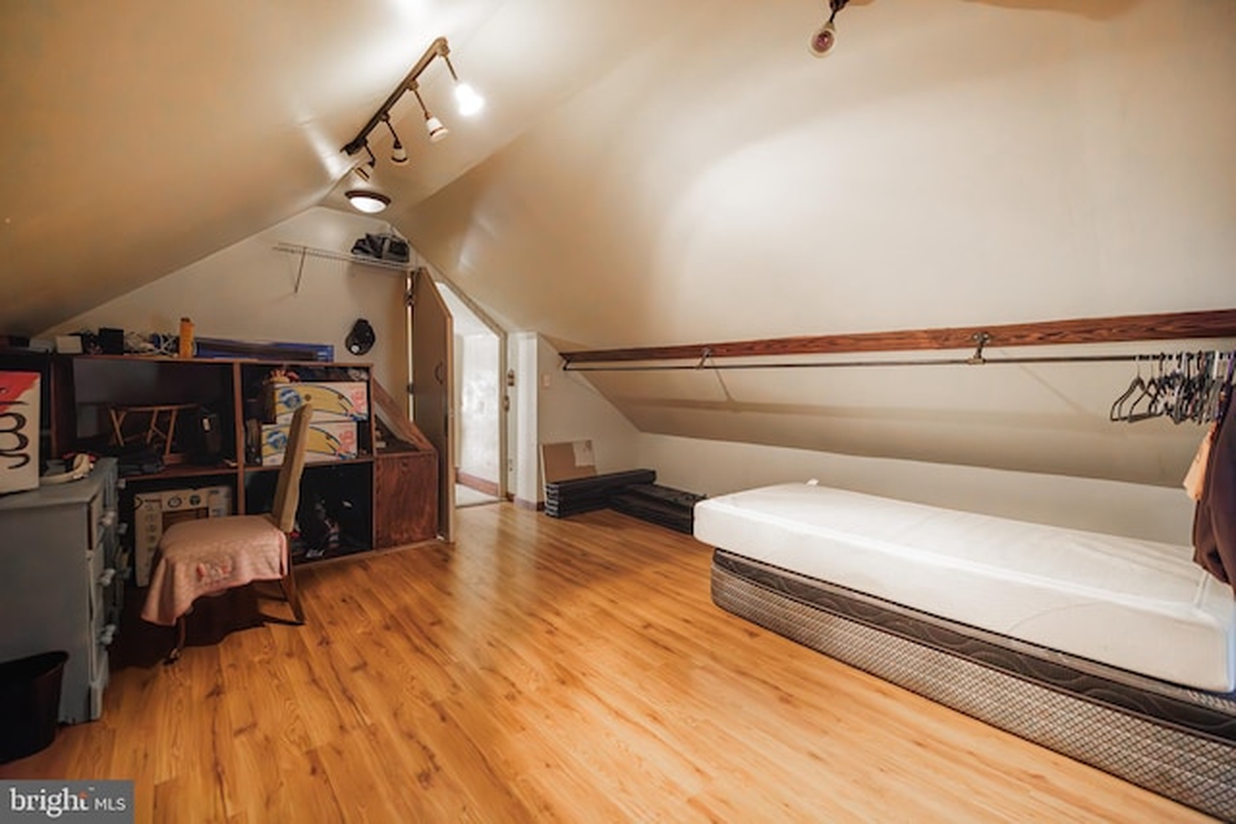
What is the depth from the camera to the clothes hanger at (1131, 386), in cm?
208.0
